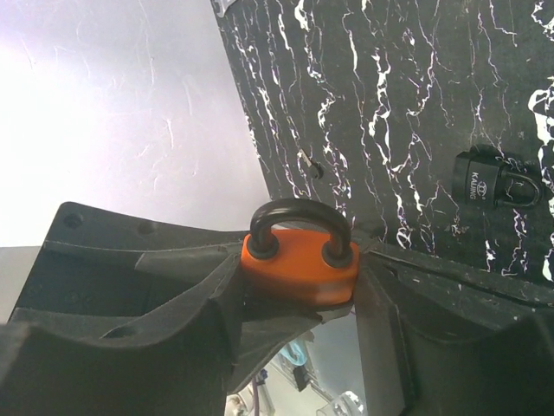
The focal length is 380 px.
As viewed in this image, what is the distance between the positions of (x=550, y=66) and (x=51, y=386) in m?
0.400

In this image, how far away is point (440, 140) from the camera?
1.409ft

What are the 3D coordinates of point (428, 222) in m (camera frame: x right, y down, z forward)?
(0.207, 0.019, 0.494)

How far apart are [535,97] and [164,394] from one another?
392 mm

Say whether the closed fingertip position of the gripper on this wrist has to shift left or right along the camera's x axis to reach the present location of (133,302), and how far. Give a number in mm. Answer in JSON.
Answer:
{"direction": "left", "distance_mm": 68}

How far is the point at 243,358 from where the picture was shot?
6.64 inches

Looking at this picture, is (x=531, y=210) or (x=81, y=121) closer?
(x=531, y=210)

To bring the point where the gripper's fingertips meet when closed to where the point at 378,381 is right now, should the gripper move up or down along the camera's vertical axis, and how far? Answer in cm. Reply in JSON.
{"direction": "down", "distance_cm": 2.5}

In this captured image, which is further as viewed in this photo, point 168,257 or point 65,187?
point 65,187

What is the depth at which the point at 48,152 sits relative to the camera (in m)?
0.685

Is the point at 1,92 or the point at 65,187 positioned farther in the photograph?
the point at 65,187

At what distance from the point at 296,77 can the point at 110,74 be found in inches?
14.06

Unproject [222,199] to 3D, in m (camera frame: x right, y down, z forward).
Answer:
(-0.121, -0.018, 0.872)

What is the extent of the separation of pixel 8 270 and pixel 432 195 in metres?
0.438

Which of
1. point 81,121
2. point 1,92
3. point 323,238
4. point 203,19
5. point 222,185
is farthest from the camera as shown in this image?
point 222,185

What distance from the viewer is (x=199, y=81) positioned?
2.636 ft

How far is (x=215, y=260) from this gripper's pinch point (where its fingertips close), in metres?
0.034

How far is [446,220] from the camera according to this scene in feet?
1.534

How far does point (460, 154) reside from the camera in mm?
395

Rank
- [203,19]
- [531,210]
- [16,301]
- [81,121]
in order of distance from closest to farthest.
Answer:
[16,301]
[531,210]
[81,121]
[203,19]

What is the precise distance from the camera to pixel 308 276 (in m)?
0.123

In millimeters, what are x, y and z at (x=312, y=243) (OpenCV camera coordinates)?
(13, 13, 132)

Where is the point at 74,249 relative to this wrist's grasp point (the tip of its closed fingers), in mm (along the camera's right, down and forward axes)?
(-94, -1, 25)

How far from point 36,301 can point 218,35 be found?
70.4 centimetres

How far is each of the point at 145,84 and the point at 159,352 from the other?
774 millimetres

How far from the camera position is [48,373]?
0.040 m

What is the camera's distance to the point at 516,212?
0.385 m
